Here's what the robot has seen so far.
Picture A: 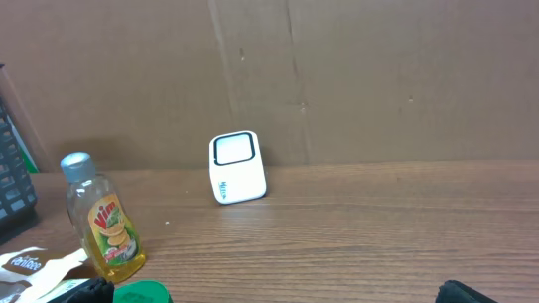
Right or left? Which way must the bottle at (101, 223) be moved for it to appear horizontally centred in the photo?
Right.
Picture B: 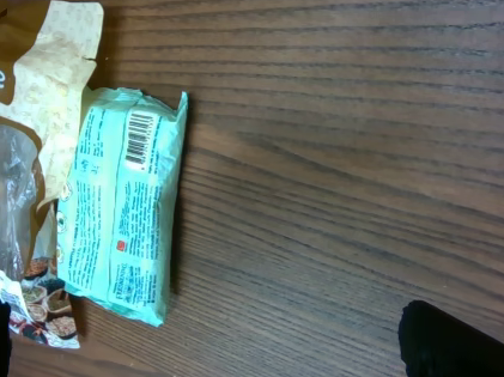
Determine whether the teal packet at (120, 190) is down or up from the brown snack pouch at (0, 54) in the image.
Down.
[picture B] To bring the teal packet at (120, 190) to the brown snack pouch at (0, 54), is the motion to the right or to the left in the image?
Left.
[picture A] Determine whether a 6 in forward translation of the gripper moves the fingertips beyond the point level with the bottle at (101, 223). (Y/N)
N.
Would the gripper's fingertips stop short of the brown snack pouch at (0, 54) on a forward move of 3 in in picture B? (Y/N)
Y.
